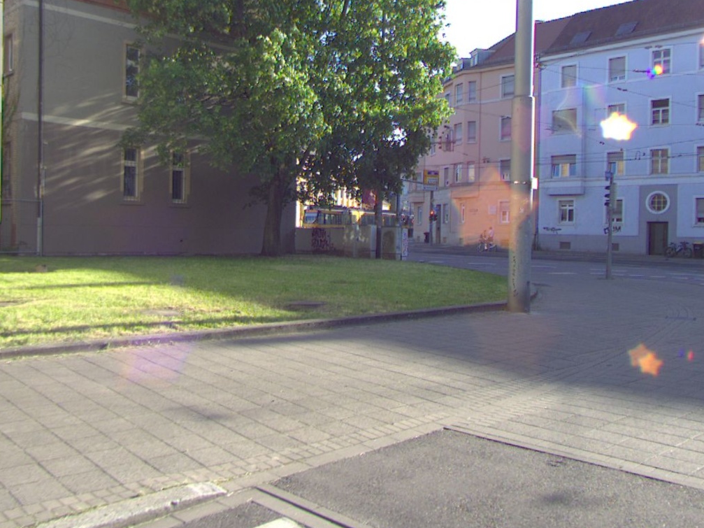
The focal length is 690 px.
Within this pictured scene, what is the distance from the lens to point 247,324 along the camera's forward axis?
30.7 feet

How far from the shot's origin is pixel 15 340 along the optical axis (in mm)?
7341

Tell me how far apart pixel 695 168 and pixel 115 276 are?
45368mm

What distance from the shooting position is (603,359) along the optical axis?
891 cm

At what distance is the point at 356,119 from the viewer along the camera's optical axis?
88.0 feet

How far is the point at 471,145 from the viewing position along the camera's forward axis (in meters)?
61.0

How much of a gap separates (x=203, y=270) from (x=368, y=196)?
10439 millimetres

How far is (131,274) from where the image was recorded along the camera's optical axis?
15275 millimetres

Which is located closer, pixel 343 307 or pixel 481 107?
pixel 343 307

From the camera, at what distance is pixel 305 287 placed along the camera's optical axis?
48.8ft

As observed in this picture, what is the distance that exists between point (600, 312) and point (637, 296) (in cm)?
436

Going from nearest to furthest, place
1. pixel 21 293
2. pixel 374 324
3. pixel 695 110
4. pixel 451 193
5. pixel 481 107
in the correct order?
pixel 374 324, pixel 21 293, pixel 695 110, pixel 481 107, pixel 451 193

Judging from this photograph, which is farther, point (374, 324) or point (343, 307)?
point (343, 307)

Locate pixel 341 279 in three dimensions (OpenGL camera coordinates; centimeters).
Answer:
(-30, -36, -1717)

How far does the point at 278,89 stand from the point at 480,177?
4190cm

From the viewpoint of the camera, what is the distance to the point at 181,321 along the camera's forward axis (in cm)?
931

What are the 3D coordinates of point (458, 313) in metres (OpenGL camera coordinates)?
(1.81, -0.82, -12.38)

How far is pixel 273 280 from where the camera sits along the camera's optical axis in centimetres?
1614

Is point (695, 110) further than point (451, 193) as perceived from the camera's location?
No

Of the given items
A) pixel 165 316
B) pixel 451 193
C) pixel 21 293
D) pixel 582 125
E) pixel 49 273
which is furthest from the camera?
pixel 451 193

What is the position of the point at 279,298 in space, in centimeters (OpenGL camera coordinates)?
(-131, -61, -1246)

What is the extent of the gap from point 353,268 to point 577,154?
39.2m

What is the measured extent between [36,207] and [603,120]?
42.9m
